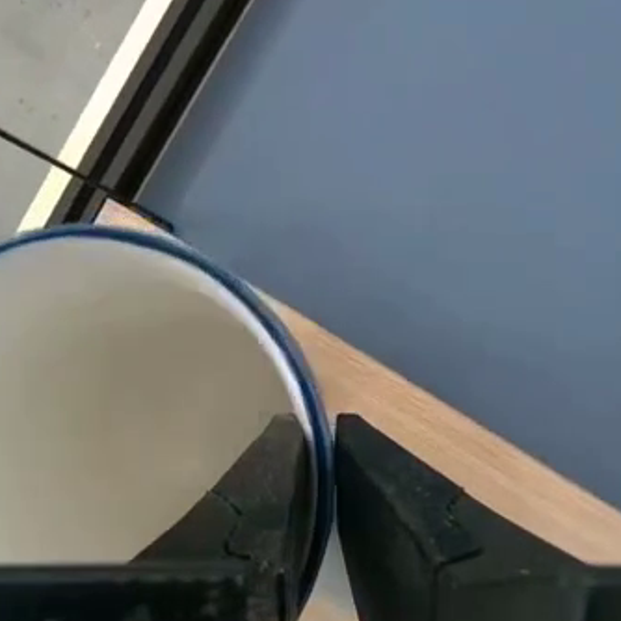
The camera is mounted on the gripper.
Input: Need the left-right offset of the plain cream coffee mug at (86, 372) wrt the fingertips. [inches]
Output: Left by 2 in
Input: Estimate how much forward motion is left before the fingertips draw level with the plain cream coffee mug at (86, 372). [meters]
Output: 0.03 m
